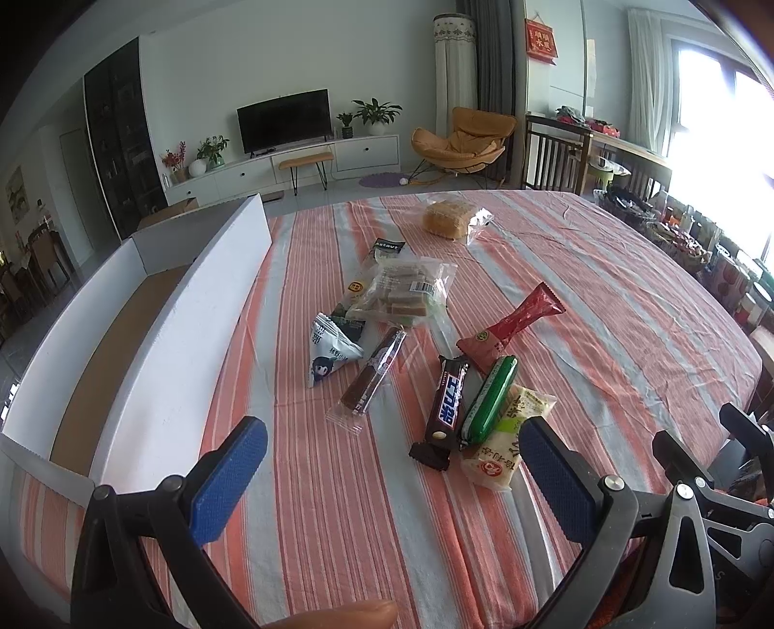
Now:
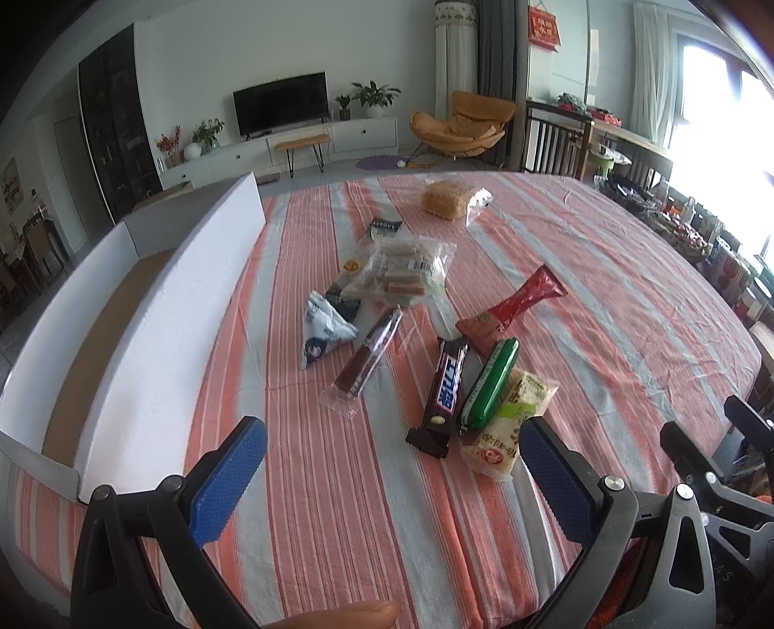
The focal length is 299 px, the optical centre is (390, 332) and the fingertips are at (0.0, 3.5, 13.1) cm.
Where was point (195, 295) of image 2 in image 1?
[205, 315]
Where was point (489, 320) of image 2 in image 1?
[489, 339]
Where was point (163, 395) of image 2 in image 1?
[175, 411]
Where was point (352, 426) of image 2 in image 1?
[357, 441]
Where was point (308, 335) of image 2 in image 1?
[315, 354]
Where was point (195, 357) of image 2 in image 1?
[205, 375]
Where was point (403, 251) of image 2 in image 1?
[406, 272]
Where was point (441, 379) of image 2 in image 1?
[443, 396]
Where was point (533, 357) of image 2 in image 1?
[532, 373]
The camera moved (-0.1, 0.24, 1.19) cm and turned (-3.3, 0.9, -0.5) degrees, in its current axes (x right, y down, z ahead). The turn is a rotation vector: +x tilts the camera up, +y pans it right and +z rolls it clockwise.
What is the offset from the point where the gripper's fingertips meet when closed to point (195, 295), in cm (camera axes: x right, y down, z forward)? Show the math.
Same point in image 1: (205, 315)
Lens distortion: too large to triangulate
Estimated depth: about 24.6 cm
Right of the camera: about -19.2 cm
Down from the camera: about -3.6 cm
Offset = (right, down, depth) - fingertips = (-19.2, -3.6, 24.6) - (0.0, 3.5, 13.1) = (-19.2, -7.1, 11.5) cm
Between the fingers? no
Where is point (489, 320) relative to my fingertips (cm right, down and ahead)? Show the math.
Same point in image 1: (489, 339)
Lens distortion: small
With the camera's turn undone = (489, 339) rotated by (3.3, -0.9, 0.5) degrees = (484, 323)
Disparity in x = 484 - 489 = -5 px, too small to triangulate
Estimated depth: about 26.1 cm
Right of the camera: about 9.0 cm
Down from the camera: about -1.1 cm
Offset = (right, down, depth) - fingertips = (9.0, -1.1, 26.1) - (0.0, 3.5, 13.1) = (9.0, -4.6, 13.0) cm
Between the fingers? no
